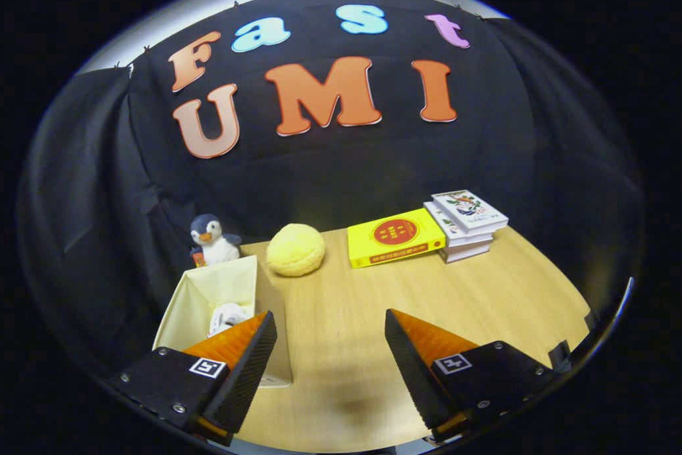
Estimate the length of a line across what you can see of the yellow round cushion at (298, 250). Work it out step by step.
Actual size ≈ 15.8 cm
Opposite edges: (267, 250), (325, 250)
Size in the image = 325 - 267 = 58 px
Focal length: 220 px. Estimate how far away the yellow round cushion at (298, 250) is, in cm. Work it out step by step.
Depth = focal length * actual size / size in the image = 220 * 15.8 / 58 = 59.9 cm
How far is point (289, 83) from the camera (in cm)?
58.5
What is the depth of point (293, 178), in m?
0.79
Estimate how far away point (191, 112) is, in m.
0.63
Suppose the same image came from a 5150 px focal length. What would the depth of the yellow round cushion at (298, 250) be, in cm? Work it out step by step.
Depth = focal length * actual size / size in the image = 5150 * 15.8 / 58 = 1402.9 cm
